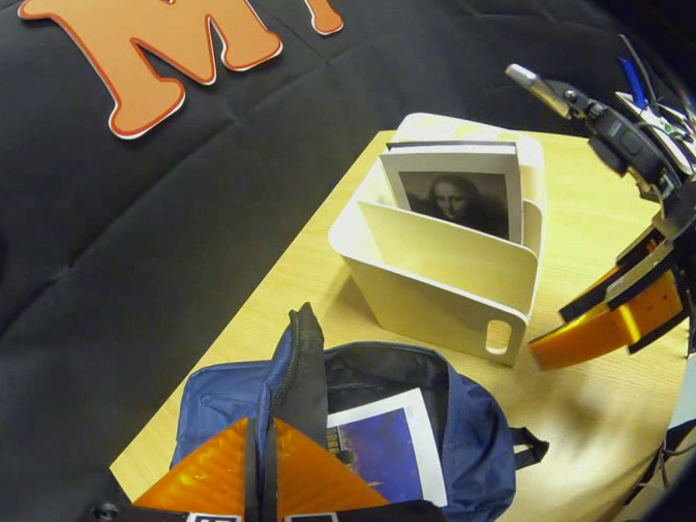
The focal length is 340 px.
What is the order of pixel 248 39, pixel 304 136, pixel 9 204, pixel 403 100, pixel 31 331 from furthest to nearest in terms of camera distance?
pixel 403 100
pixel 304 136
pixel 248 39
pixel 31 331
pixel 9 204

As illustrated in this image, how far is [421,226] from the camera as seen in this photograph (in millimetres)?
410

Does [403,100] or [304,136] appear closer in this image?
[304,136]

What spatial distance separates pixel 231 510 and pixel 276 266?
0.596 meters

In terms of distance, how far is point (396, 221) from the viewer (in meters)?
0.422

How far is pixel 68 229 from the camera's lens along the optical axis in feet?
0.887

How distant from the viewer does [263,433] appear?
0.107 metres

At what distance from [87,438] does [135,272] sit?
0.343 m

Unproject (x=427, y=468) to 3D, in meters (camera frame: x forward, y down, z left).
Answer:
(0.263, 0.224, -0.098)

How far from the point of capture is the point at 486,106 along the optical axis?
3.002 ft

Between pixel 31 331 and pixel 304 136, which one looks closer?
pixel 31 331

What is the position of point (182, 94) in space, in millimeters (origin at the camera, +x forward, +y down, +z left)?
(345, -258, 195)

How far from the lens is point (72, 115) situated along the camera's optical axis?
0.229 metres

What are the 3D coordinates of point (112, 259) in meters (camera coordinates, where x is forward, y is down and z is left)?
(0.333, -0.007, 0.288)

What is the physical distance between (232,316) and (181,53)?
1.682ft

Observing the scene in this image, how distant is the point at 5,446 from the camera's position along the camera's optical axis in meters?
0.194

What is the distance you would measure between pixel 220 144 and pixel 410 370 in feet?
1.406

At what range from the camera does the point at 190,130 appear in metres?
0.382

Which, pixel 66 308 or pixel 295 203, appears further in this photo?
pixel 295 203

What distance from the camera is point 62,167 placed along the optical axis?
24.2 cm

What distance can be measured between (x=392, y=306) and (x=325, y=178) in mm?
416

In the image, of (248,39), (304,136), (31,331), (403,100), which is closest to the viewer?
(31,331)

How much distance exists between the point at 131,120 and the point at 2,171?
16.8cm
